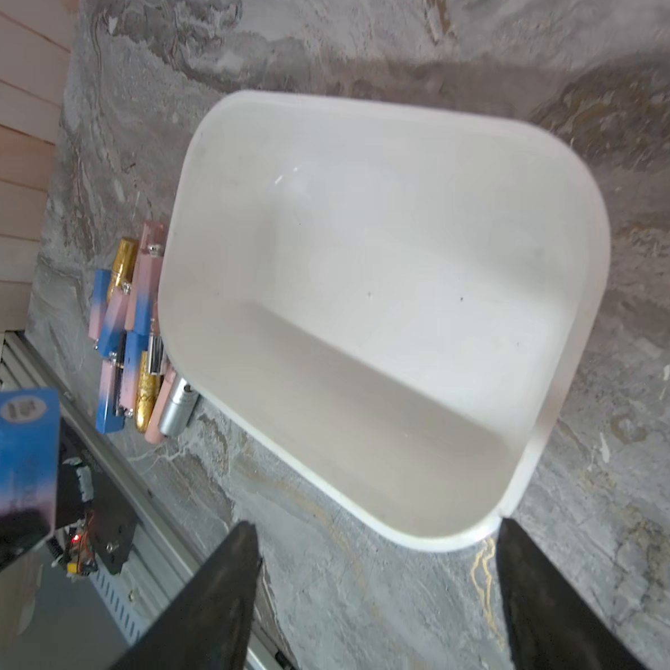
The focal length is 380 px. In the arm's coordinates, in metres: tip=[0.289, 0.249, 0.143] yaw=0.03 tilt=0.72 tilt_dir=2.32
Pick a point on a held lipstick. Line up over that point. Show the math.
Held lipstick: pixel (24, 456)
Going straight down, the gripper lands at: (500, 443)
Error right in the picture: about -0.142 m
Error up in the picture: about 0.006 m (as if seen from straight overhead; perspective puts the point's pixel below the landing spot)
Picture right, in the arm's axes = (cos(yaw), sin(yaw)) = (cos(0.03), sin(0.03)) = (1.000, 0.030)
Picture up, in the arm's axes = (-sin(yaw), cos(yaw)) = (-0.030, 1.000)
Move = error right * picture right + error up * picture up = -0.142 * (1.000, 0.030) + 0.006 * (-0.030, 1.000) = (-0.142, 0.002) m
New position = tip + move = (0.289, 0.249) + (-0.142, 0.002) = (0.147, 0.251) m
Length of the move = sqrt((-0.142)^2 + 0.002^2) = 0.142 m
Lined up already (within 0.02 m)? 0.142 >= 0.02, so no
